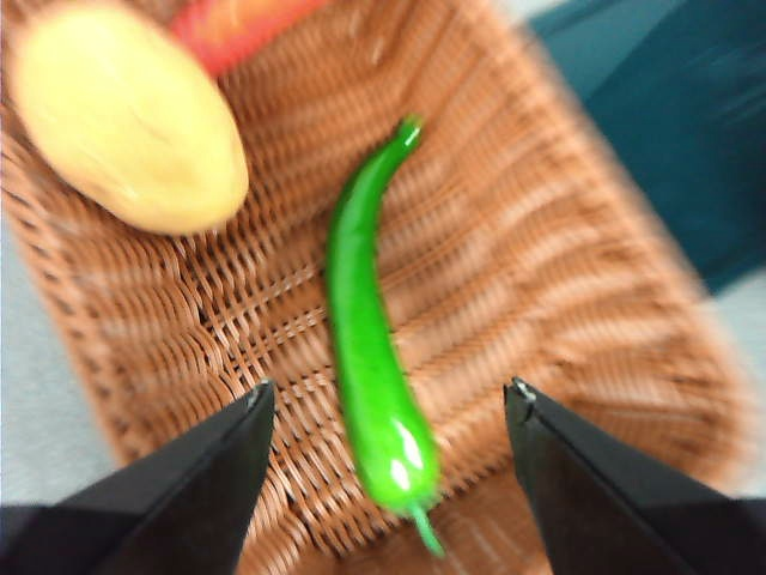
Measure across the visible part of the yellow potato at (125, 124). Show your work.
True size: about 6.5 cm
Edges: (73, 186), (187, 52)
Size in the image = sqrt((187 - 73)^2 + (186 - 52)^2) = 176 px
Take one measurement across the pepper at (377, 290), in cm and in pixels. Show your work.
True size: about 15.2 cm
Edges: (370, 153), (390, 512)
Size in the image = sqrt((390 - 370)^2 + (512 - 153)^2) = 360 px
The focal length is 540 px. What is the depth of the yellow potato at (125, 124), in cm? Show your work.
Depth = focal length * true size / size in the image = 540 * 6.5 / 176 = 19.9 cm
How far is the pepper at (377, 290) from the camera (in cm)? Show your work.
Depth = focal length * true size / size in the image = 540 * 15.2 / 360 = 22.8 cm
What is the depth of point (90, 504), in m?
0.076
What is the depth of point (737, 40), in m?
0.290
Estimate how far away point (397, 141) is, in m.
0.252
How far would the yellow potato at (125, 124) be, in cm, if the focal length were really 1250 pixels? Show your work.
Depth = focal length * true size / size in the image = 1250 * 6.5 / 176 = 46.2 cm
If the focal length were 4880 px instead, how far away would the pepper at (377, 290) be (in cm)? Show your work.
Depth = focal length * true size / size in the image = 4880 * 15.2 / 360 = 206.0 cm
